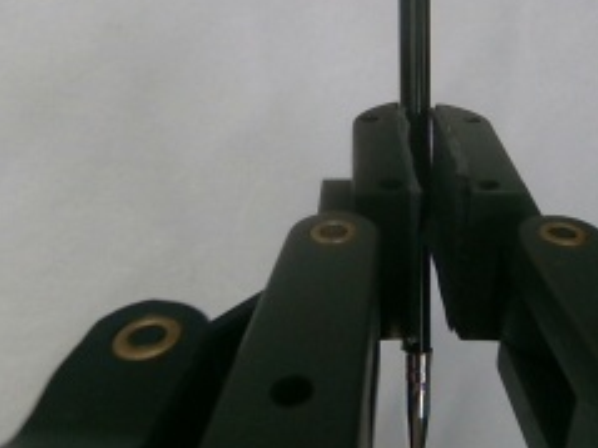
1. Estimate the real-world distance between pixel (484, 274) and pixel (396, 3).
14.6 cm.
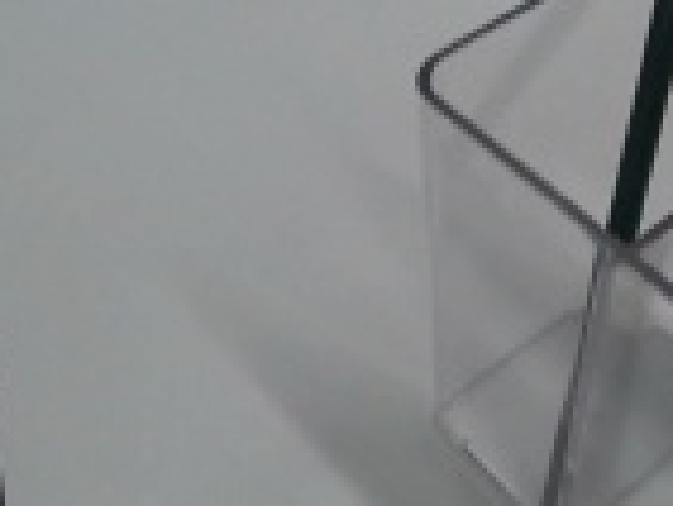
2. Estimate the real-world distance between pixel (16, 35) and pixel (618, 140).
21.6 cm.
